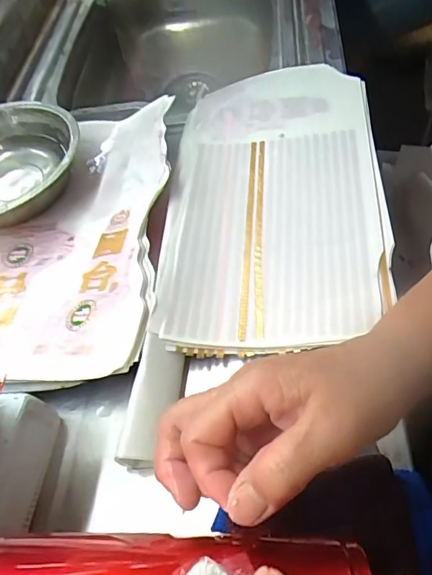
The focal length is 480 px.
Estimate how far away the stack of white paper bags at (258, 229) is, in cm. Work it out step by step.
Endpoints: (274, 70), (272, 352)
Actual size ≈ 28.0 cm
Apparent size = sqrt((274 - 272)^2 + (352 - 70)^2) = 282 px
Depth = focal length * actual size / apparent size = 480 * 28.0 / 282 = 47.7 cm
